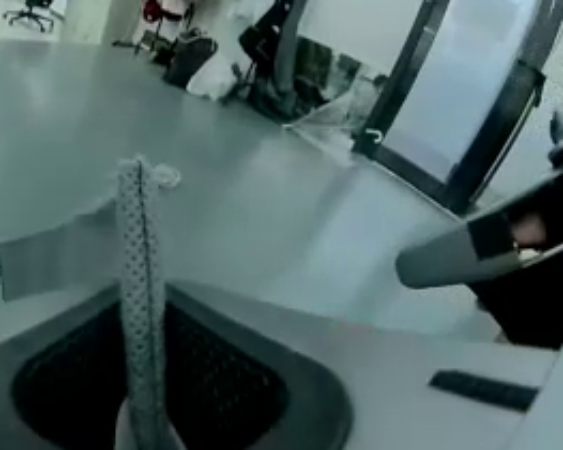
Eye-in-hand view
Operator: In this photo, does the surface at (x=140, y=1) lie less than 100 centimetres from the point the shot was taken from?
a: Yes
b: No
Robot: b
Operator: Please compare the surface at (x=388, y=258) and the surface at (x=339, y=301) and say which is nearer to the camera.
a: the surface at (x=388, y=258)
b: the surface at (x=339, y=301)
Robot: b
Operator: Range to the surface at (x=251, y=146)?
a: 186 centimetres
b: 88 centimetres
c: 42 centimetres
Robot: a
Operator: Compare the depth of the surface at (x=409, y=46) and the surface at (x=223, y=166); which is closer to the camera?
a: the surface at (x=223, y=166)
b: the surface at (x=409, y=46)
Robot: a
